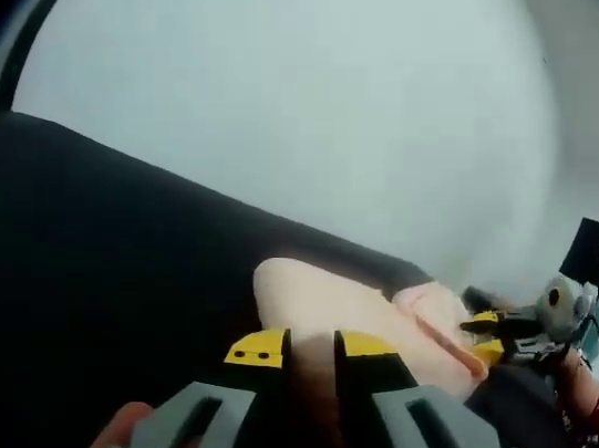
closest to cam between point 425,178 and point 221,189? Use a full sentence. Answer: Of point 425,178 and point 221,189, nearest the camera position is point 221,189.
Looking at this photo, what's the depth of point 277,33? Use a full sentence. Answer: In camera coordinates, point 277,33 has a depth of 303 millimetres.
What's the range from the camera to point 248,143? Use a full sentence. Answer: As far as I can tell, point 248,143 is 384 millimetres from the camera.
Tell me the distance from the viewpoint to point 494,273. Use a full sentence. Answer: From the viewpoint of this photo, point 494,273 is 1117 millimetres away.
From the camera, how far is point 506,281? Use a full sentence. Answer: In camera coordinates, point 506,281 has a depth of 1356 millimetres.
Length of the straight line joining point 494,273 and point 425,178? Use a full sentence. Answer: Point 494,273 and point 425,178 are 1182 millimetres apart.
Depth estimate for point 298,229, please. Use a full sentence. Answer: Seen from the camera, point 298,229 lies at a depth of 432 millimetres.
